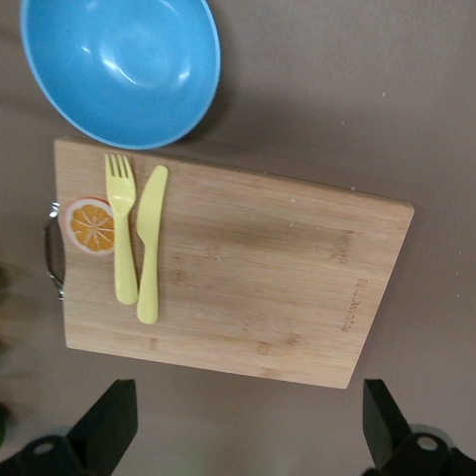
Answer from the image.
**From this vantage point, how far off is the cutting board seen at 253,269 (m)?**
It's 0.387 metres away.

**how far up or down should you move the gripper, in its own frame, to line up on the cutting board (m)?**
I'd say 0.016 metres up.

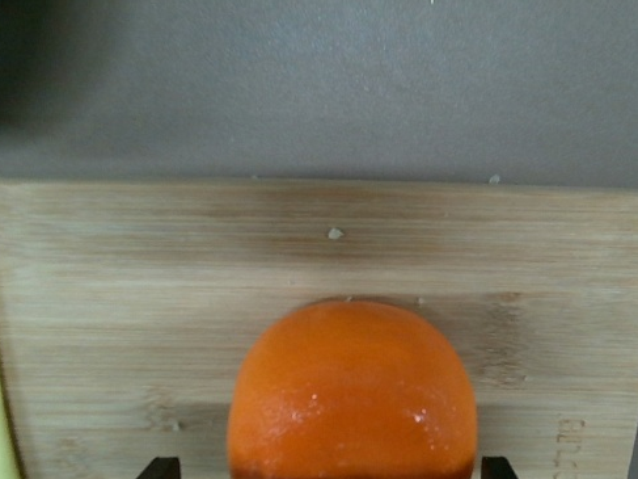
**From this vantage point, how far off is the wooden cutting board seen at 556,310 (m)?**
It's 0.177 metres away.

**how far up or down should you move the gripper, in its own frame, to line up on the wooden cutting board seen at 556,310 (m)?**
I'd say 0.049 metres up.

